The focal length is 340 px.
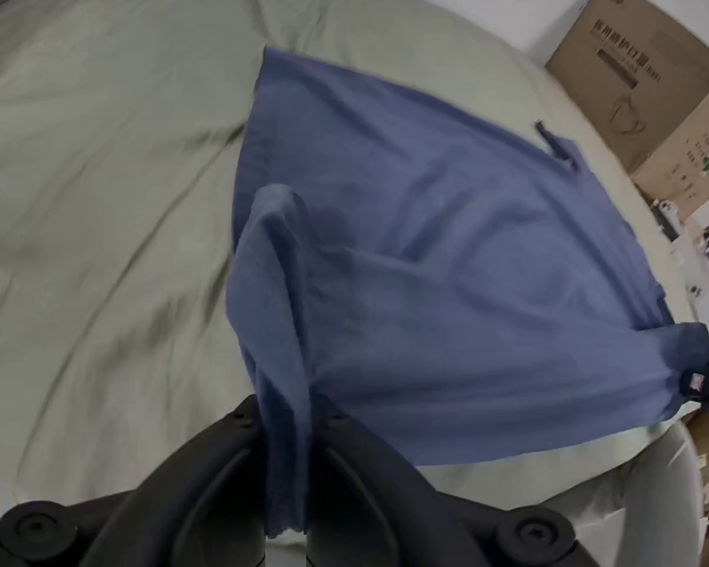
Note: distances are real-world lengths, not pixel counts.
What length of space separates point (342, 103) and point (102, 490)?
312 millimetres

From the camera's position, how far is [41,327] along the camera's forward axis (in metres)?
0.110

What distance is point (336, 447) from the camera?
77 mm

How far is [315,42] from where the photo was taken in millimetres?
337

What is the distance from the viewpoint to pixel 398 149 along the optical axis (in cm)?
26.5

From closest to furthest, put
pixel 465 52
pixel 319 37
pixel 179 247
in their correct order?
pixel 179 247
pixel 319 37
pixel 465 52

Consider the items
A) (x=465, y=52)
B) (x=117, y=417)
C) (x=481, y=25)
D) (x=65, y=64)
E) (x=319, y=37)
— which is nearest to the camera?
(x=117, y=417)

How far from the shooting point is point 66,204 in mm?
140

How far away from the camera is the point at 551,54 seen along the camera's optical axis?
3.169ft

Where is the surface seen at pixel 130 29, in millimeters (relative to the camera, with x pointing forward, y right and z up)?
(236, -232, 280)

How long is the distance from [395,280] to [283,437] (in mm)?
129

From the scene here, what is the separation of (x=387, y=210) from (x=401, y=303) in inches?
2.71

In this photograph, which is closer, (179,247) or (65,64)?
(179,247)

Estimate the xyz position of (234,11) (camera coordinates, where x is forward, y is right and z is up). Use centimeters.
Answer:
(31.9, -13.9, 35.4)

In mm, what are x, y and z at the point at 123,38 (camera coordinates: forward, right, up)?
(225, -229, 257)

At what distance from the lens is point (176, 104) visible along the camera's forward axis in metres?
0.208

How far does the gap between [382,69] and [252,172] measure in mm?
268

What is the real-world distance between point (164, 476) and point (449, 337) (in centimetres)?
17.1

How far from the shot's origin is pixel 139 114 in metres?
0.190

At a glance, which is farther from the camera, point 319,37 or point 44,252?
point 319,37

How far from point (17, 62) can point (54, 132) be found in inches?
6.40

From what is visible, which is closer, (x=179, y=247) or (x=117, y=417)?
(x=117, y=417)

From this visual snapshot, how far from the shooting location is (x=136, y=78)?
20.6 cm
